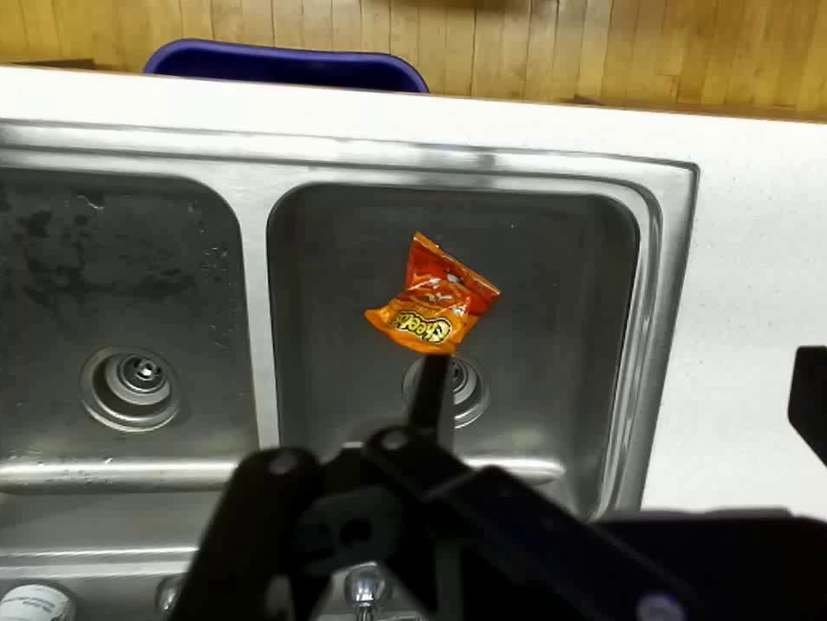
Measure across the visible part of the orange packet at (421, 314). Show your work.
Actual span ≈ 12.2 cm
Opposite edges: (401, 344), (458, 261)
Span in pixels = √((458 − 401)² + (344 − 261)²) = 101 px
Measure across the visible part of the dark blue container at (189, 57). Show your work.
Actual span ≈ 34.2 cm
Opposite edges: (152, 55), (420, 74)
Span in pixels = √((420 − 152)² + (74 − 55)²) = 269 px
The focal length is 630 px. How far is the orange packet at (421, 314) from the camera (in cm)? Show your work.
Distance = focal length × actual span / span in pixels = 630 × 12.2 / 101 = 76.1 cm
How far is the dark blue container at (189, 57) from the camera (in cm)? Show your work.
Distance = focal length × actual span / span in pixels = 630 × 34.2 / 269 = 80.1 cm
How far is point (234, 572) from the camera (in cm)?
8.5
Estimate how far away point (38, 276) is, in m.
0.69
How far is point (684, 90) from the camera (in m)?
1.45
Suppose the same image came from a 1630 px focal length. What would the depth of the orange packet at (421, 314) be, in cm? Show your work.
Distance = focal length × actual span / span in pixels = 1630 × 12.2 / 101 = 196.9 cm
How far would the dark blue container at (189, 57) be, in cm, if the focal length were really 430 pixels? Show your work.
Distance = focal length × actual span / span in pixels = 430 × 34.2 / 269 = 54.7 cm
